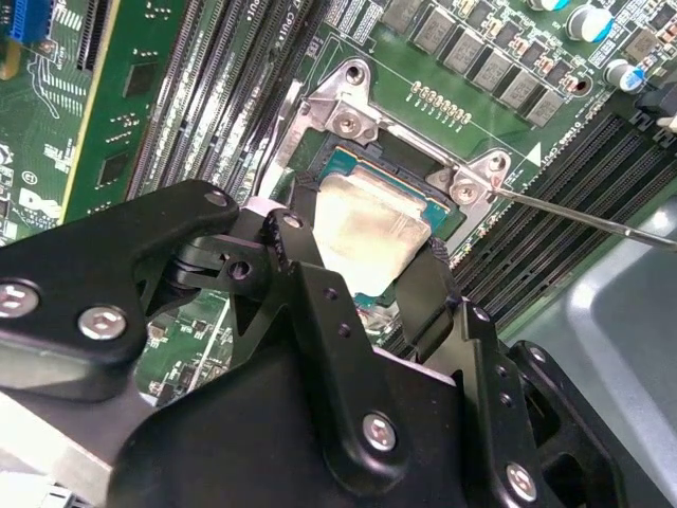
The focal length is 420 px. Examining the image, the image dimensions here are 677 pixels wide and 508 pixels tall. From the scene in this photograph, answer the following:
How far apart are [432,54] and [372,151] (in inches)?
1.31

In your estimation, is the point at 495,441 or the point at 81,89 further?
the point at 81,89

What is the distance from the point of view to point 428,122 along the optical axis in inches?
5.28

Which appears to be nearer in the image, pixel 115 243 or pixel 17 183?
pixel 115 243

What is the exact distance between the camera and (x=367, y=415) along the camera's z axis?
0.063m

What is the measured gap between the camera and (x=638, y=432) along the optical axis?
0.128 m

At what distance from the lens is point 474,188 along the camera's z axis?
139mm

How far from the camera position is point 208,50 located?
0.121 metres

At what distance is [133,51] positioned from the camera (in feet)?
0.333

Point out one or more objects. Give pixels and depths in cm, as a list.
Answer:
- cpu (365, 227): 14.3 cm

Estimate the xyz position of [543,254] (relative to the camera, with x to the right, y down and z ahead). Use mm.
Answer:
(79, 1, 161)

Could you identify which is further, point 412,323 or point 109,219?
point 412,323

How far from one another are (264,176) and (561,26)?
3.92 inches

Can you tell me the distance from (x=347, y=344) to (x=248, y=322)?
0.124 feet

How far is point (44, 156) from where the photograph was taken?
0.143 m

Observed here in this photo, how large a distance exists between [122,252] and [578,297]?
166mm

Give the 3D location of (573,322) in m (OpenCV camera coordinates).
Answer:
(0.094, 0.028, 0.165)

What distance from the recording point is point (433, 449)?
2.85 inches
